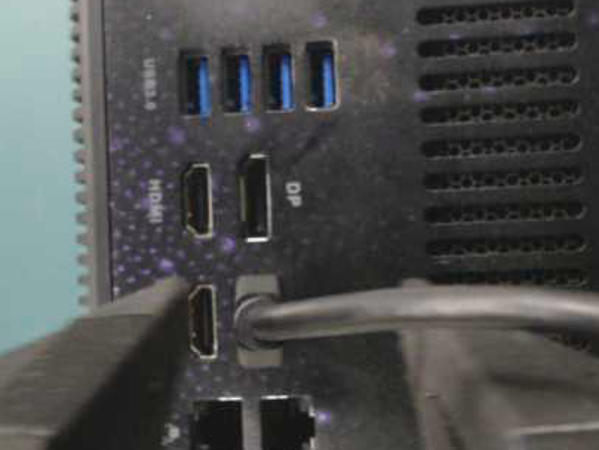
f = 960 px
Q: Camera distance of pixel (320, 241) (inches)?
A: About 7.2 in
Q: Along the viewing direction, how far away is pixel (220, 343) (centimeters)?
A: About 18.6 cm
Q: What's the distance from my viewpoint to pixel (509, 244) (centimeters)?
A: About 18.0 cm
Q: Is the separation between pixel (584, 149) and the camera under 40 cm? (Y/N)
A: Y
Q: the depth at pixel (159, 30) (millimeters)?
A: About 189 mm
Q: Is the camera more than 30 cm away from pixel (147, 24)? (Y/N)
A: N
